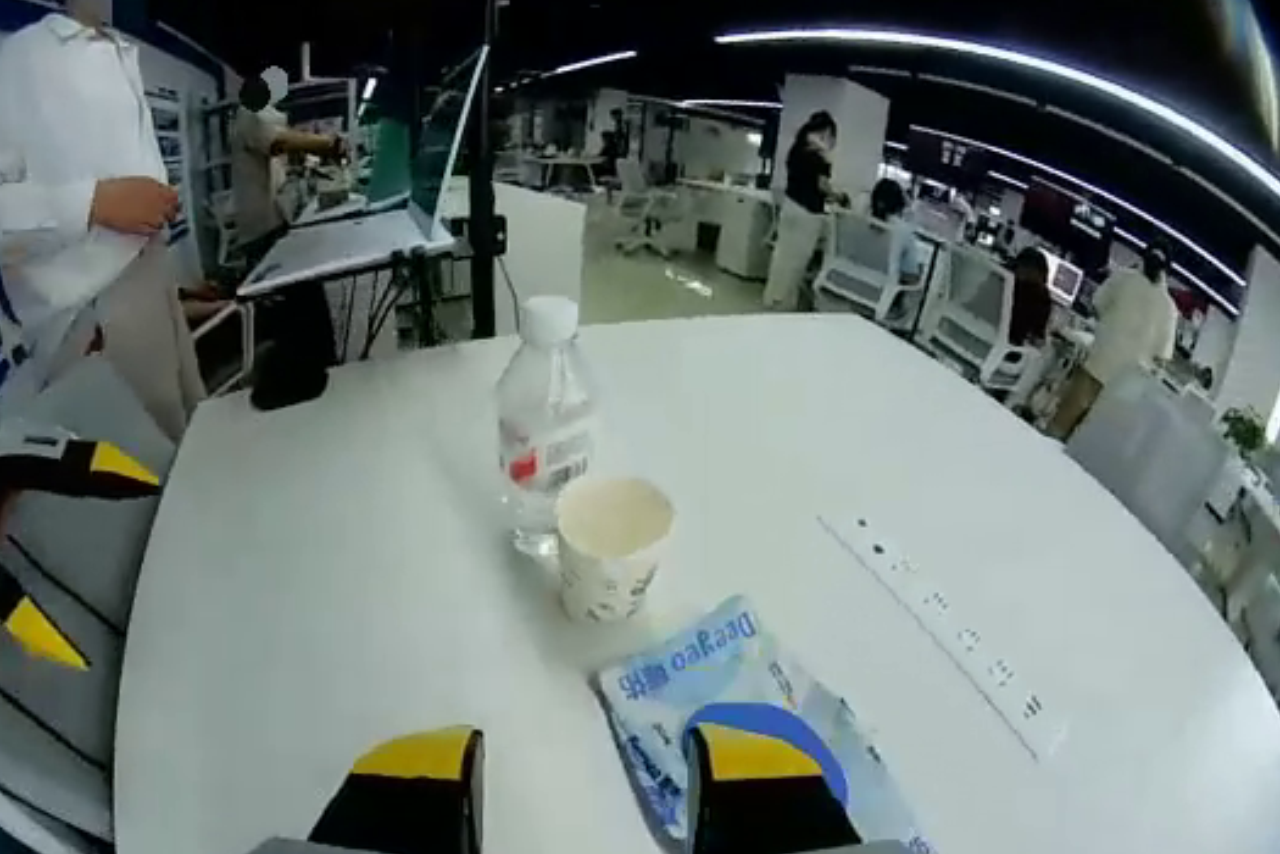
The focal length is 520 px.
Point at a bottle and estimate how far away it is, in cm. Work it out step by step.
Pixel: (544, 398)
Edge pixels: (500, 428), (593, 422)
Apparent size = √((593 − 500)² + (428 − 422)²) = 93 px
Actual size ≈ 5.5 cm
Depth = focal length × actual size ÷ apparent size = 520 × 5.5 ÷ 93 = 30.8 cm
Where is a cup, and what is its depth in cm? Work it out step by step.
Pixel: (610, 520)
Edge pixels: (615, 479), (615, 618)
Apparent size = 618 − 479 = 139 px
Actual size ≈ 8.2 cm
Depth = focal length × actual size ÷ apparent size = 520 × 8.2 ÷ 139 = 30.7 cm
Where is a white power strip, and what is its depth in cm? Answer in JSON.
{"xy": [876, 552], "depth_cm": 37.9}
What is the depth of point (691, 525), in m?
0.40
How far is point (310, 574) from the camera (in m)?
0.34
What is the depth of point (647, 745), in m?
0.24
